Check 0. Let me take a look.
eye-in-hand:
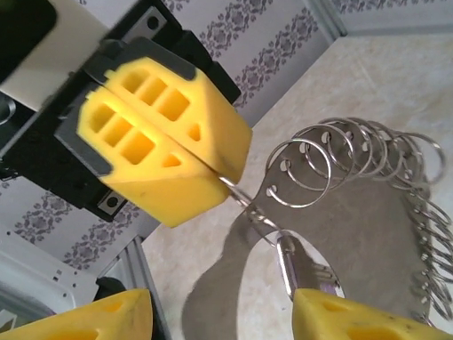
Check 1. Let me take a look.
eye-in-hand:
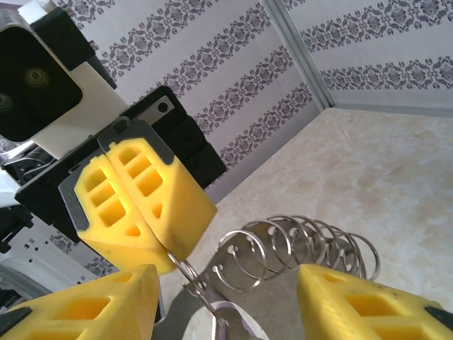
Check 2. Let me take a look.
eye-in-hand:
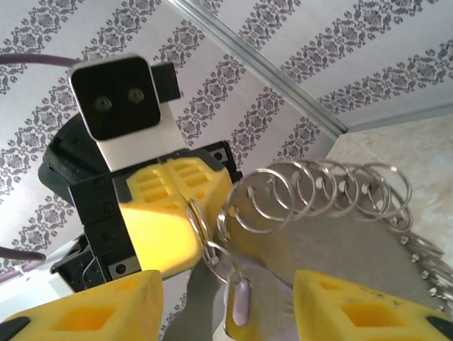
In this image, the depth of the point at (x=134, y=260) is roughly 19 cm.
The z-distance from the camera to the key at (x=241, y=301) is 11 cm.
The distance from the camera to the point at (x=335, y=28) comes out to 56 cm.
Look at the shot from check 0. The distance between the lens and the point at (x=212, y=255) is 64 cm.
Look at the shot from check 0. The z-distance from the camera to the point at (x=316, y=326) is 7 cm.
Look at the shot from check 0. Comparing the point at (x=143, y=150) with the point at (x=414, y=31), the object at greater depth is the point at (x=414, y=31).
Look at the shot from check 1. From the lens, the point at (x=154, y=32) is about 72 cm away.
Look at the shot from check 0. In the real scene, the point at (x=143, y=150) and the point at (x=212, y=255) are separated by 55 cm, point to point.
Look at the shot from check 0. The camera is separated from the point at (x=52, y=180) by 15 cm.
